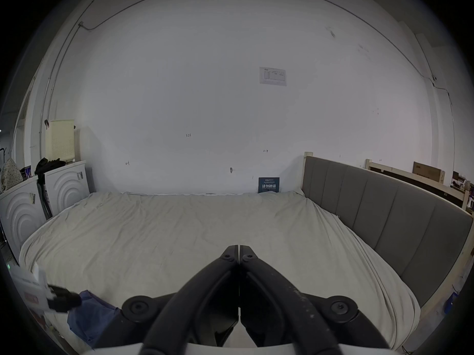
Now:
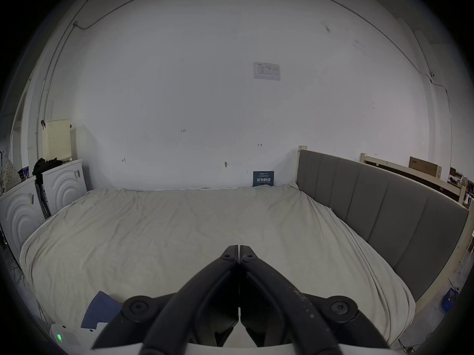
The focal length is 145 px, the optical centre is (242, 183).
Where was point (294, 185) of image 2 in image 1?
[300, 192]
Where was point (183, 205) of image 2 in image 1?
[188, 210]
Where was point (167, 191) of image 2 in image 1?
[172, 196]
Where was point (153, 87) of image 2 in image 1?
[159, 90]
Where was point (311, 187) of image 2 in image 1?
[317, 194]
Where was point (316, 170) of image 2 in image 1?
[322, 177]
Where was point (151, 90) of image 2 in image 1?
[156, 94]
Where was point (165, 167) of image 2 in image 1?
[169, 172]
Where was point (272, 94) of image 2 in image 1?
[278, 100]
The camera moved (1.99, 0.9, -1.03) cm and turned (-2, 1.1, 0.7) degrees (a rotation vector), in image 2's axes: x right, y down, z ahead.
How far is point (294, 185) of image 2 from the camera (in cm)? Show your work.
In image 1: (300, 192)
Lens distortion: small
Without the rotation = (300, 192) rotated by (2, -1.1, -0.7) degrees = (297, 186)
Disparity in x = 297 - 294 = 3 px, too small to triangulate
Depth: about 109.2 cm
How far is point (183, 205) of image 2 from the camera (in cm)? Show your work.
In image 1: (188, 210)
Lens distortion: small
Without the rotation = (188, 210) rotated by (2, -1.1, -0.7) degrees = (185, 206)
Disparity in x = 185 - 183 = 2 px, too small to triangulate
Depth: about 80.6 cm
